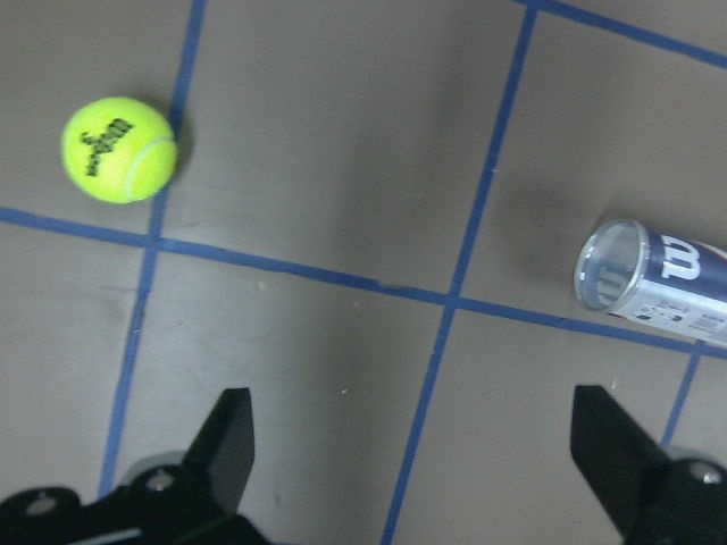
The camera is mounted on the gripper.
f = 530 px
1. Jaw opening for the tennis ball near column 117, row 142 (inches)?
3 inches
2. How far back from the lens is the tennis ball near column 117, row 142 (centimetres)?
32 centimetres
